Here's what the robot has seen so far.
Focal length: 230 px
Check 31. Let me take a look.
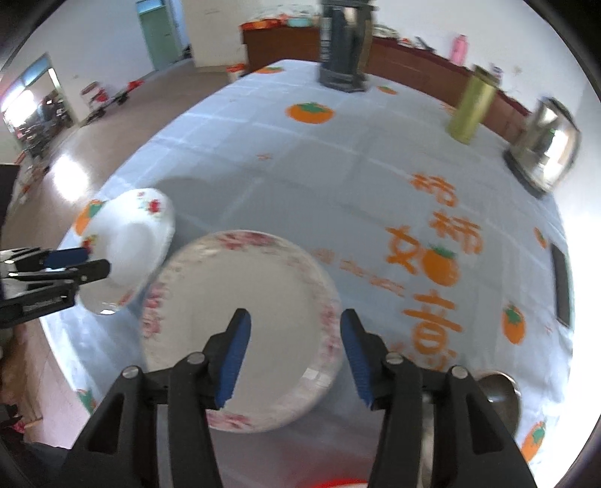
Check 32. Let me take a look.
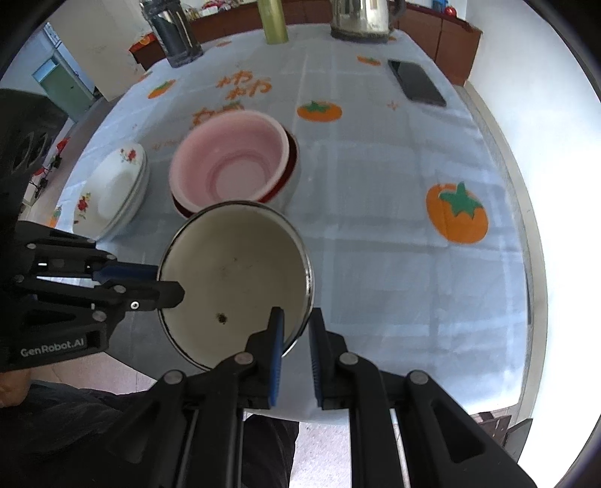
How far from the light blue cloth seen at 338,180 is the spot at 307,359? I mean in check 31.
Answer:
About 8.8 inches
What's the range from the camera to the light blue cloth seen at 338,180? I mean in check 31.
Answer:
About 11.3 inches
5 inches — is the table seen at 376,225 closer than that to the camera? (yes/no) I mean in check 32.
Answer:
No
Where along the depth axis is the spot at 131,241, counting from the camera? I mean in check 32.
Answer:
About 10.2 inches
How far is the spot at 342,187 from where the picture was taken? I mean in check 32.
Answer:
About 9.2 inches
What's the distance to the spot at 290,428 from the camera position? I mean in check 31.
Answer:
About 6.4 inches
